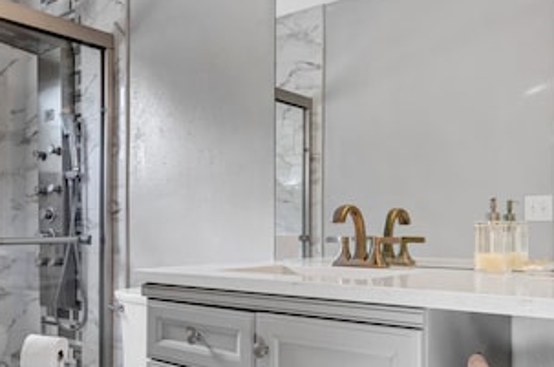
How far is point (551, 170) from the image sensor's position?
1.50 meters

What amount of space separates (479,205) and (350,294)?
0.59m

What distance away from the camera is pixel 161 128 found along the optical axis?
2520 mm

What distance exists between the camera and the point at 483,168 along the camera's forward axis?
1.61 m

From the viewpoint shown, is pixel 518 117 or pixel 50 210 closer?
pixel 518 117

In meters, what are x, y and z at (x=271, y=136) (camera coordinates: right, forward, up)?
(-0.02, 2.11, 0.16)

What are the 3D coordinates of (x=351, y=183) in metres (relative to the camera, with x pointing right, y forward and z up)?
(0.23, 1.88, 0.00)

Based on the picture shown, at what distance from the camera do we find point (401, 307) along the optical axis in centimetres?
114

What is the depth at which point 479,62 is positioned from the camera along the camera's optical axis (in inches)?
64.6

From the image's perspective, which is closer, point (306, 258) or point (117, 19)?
point (306, 258)

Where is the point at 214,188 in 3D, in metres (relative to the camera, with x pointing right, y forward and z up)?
(-0.24, 2.30, -0.03)

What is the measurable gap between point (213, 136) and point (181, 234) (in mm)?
416

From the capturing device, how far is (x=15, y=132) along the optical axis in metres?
2.46

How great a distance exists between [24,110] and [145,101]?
50cm

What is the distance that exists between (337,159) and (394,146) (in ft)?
0.66

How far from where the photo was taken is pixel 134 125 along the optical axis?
2.65 m

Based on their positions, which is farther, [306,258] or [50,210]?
[50,210]

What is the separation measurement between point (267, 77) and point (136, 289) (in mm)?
985

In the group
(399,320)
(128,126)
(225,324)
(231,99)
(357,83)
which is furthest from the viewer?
(128,126)

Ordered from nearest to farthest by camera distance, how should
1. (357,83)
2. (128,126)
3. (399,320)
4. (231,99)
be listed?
(399,320)
(357,83)
(231,99)
(128,126)

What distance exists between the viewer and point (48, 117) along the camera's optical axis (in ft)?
8.38

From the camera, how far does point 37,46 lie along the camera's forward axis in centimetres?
253

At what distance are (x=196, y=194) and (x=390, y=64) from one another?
930mm
